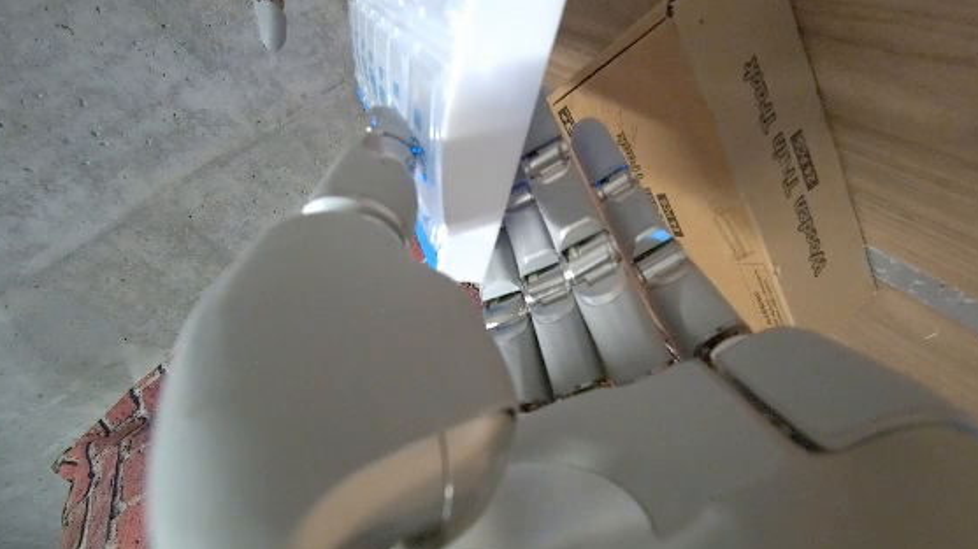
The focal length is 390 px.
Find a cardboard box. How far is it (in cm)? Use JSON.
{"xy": [697, 90], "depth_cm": 19.2}
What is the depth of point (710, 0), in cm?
18.4
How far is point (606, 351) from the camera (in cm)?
10.5
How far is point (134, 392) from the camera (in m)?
0.780
